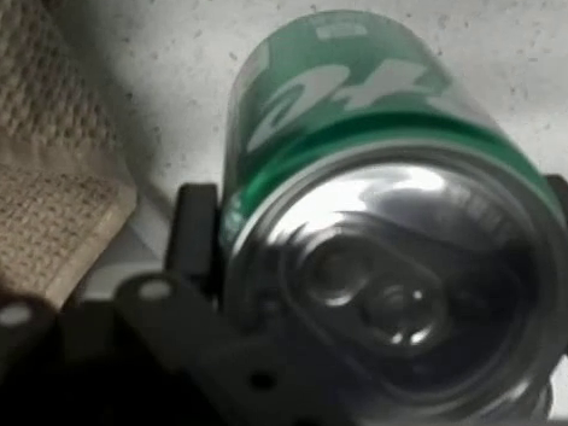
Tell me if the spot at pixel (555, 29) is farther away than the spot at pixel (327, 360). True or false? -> True
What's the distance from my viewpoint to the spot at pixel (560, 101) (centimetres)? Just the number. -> 33.6
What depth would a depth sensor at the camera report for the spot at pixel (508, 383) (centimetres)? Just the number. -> 15.2
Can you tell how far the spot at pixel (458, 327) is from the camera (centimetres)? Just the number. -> 15.0
